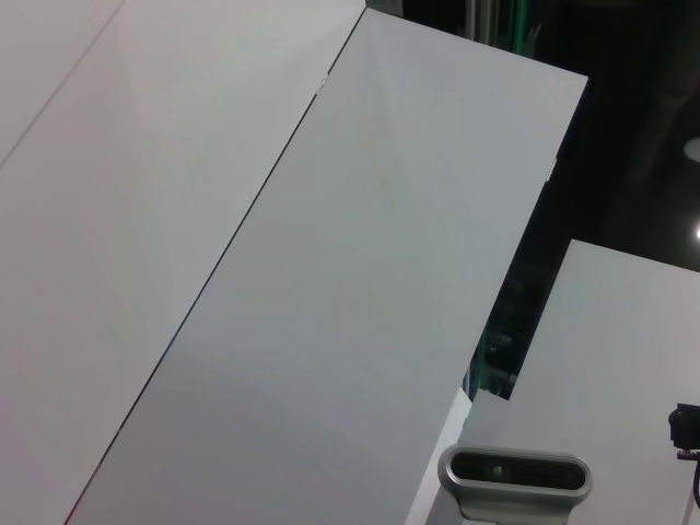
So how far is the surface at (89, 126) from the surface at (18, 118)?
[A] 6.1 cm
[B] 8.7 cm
B
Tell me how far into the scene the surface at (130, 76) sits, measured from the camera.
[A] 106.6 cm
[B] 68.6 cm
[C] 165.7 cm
B
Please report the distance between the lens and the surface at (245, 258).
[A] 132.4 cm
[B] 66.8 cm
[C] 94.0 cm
C
